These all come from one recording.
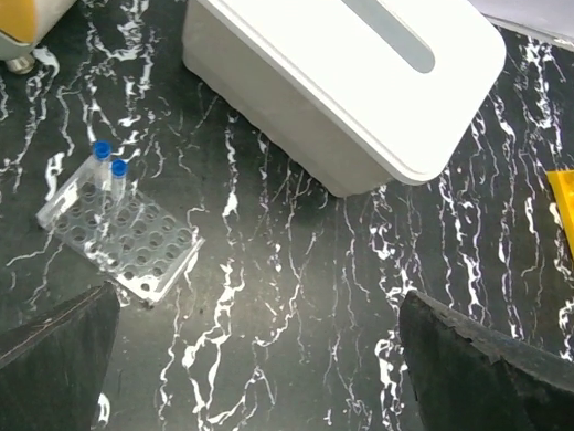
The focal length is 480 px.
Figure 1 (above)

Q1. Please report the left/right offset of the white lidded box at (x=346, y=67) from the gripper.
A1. For the white lidded box at (x=346, y=67): 74 mm to the right.

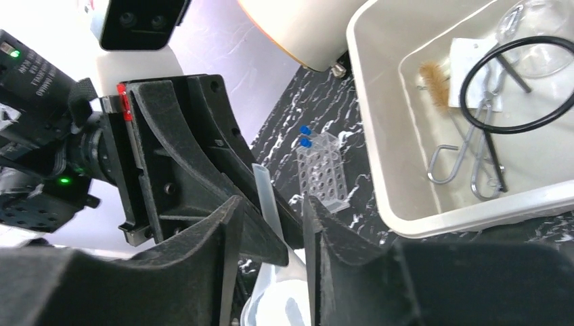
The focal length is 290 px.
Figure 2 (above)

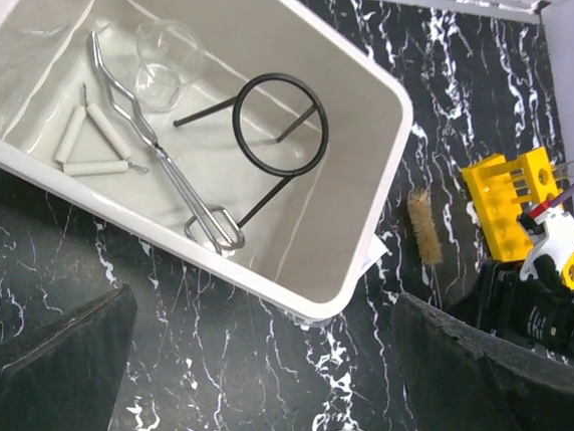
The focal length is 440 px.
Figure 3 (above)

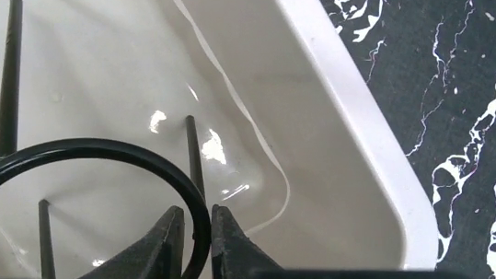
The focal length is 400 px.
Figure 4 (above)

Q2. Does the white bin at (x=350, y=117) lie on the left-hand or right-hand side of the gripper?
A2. The white bin at (x=350, y=117)? right.

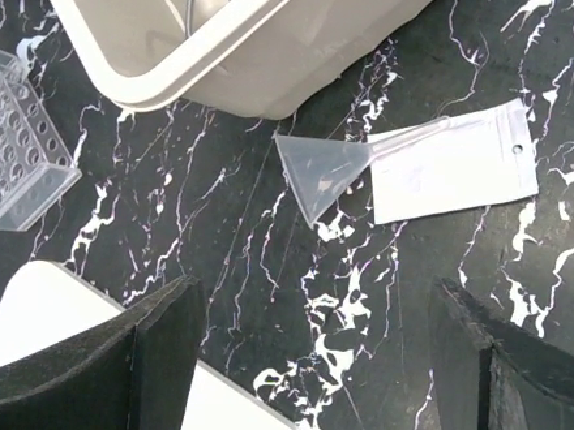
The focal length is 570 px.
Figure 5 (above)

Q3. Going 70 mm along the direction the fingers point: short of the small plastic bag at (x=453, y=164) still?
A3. Yes.

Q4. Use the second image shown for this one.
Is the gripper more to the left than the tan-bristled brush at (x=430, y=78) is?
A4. Yes.

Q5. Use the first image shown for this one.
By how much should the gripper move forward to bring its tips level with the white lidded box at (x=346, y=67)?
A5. It's 291 mm.

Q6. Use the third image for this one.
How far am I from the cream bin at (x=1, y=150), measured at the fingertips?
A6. Roughly 183 mm.

